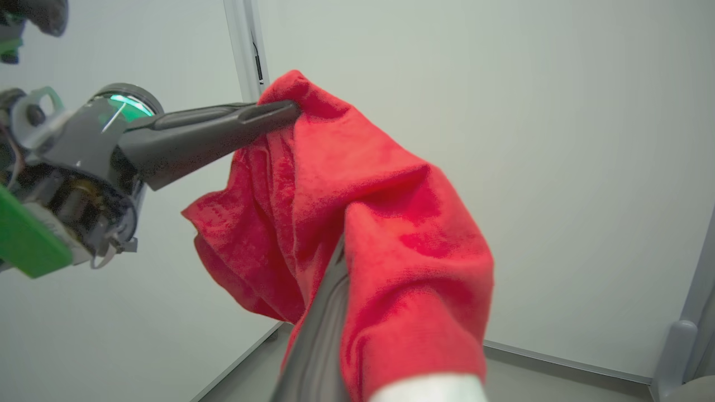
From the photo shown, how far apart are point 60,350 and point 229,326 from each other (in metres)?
0.32

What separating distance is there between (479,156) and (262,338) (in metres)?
0.74

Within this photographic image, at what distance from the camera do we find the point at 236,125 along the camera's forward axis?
125mm

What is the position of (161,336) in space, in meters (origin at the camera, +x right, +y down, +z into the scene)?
(-0.402, 0.237, 0.548)

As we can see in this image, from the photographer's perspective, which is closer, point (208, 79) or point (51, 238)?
point (51, 238)

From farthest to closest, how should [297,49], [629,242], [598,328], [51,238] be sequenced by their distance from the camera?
[297,49], [598,328], [629,242], [51,238]

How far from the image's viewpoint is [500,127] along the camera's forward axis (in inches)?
22.04

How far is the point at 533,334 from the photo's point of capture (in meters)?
0.66

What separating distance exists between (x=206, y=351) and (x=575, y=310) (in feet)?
2.76

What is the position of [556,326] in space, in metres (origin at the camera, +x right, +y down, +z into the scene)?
(0.455, 0.245, 0.622)

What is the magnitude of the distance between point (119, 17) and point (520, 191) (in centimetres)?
80.8

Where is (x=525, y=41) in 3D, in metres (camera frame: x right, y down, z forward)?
(0.299, -0.323, 0.485)

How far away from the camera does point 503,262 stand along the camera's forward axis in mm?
642

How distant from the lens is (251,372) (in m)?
0.75

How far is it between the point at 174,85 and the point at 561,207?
81.4 centimetres

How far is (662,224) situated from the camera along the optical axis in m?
0.47

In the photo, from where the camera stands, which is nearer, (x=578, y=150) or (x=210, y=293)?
(x=578, y=150)

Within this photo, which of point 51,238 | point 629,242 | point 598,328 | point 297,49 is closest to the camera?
point 51,238

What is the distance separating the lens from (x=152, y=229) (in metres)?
0.52

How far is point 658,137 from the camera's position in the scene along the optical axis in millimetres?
444

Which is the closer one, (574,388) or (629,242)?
(629,242)

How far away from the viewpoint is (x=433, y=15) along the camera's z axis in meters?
0.53

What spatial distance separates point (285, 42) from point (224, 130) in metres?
0.73
